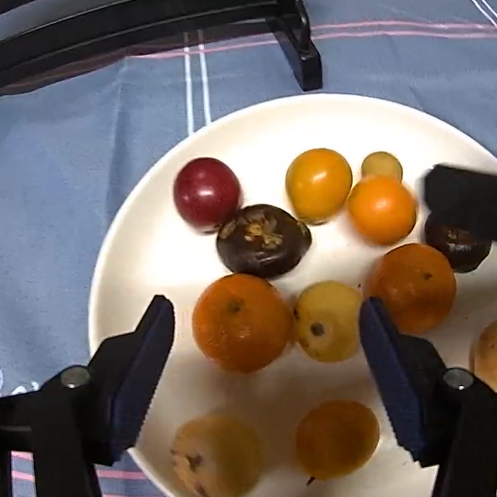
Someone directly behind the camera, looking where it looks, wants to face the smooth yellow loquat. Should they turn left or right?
Right.
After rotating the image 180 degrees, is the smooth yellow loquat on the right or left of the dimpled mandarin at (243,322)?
Left.
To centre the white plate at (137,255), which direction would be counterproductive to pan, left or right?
Right.
